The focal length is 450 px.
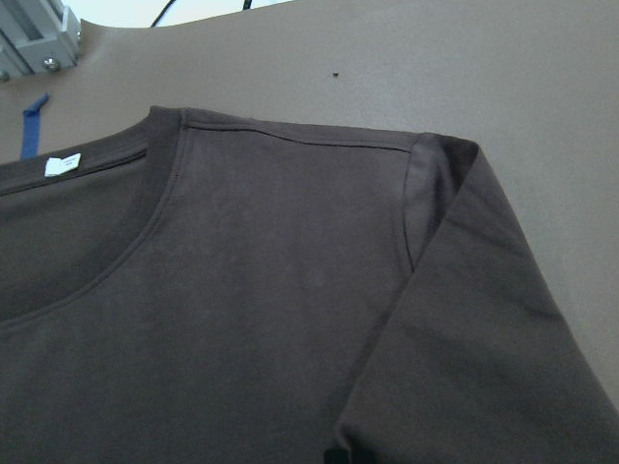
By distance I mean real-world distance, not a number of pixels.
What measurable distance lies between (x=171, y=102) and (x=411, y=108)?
0.14m

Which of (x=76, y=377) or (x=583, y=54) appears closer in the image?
(x=76, y=377)

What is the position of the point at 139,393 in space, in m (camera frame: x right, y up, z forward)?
(-0.072, -0.069, 0.194)

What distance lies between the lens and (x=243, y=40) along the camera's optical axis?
0.30m

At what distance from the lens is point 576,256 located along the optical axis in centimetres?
20.5

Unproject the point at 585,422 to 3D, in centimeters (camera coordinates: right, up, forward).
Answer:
(10.3, -7.1, 16.9)

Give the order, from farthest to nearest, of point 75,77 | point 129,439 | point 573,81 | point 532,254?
1. point 75,77
2. point 573,81
3. point 532,254
4. point 129,439

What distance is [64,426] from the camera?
0.623 ft

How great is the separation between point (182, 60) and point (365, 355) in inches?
8.60

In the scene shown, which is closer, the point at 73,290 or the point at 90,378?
the point at 90,378

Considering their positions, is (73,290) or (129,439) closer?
(129,439)

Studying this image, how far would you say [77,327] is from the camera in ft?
0.69

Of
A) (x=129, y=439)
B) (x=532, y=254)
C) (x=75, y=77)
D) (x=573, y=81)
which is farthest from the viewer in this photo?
(x=75, y=77)

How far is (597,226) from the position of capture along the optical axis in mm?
211

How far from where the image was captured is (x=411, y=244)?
0.21 metres

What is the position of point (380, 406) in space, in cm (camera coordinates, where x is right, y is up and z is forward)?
(2.8, -6.9, 18.0)

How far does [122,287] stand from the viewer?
21.9 cm

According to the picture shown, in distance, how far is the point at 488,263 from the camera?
204mm

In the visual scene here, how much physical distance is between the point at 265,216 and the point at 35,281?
11.7cm

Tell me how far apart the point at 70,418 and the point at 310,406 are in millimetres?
101

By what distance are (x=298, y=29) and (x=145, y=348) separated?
0.22 m

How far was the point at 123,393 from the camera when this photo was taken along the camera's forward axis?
19.5 centimetres

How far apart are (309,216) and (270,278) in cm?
3.8
